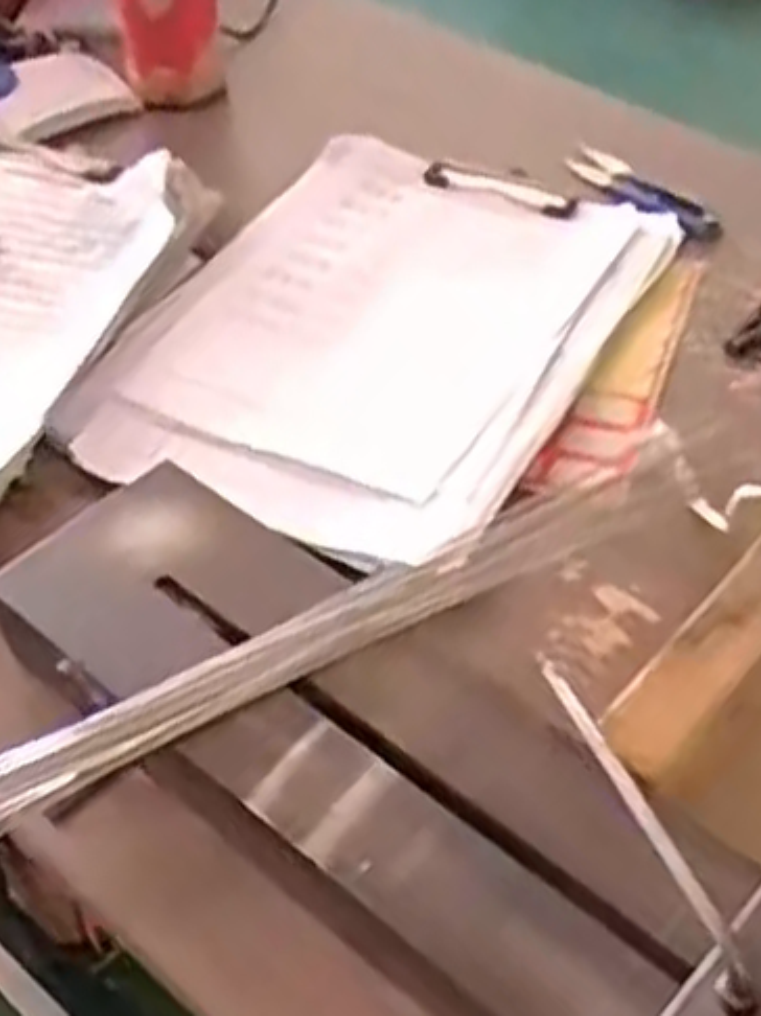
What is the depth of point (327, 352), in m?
0.705
